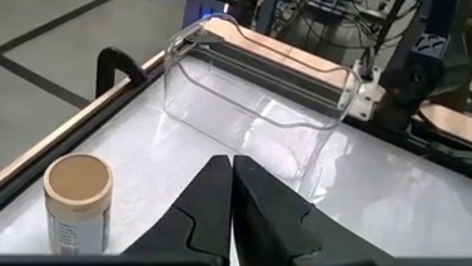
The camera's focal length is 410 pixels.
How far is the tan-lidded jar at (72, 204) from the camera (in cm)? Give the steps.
Real span ≈ 5.2 cm
Edges: (46, 204), (109, 204)
Span in pixels = 109 - 46 = 63 px
Depth = focal length * real span / span in pixels = 410 * 5.2 / 63 = 33.8 cm
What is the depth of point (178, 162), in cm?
54.4
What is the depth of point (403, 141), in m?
0.641
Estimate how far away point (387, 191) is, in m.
0.565
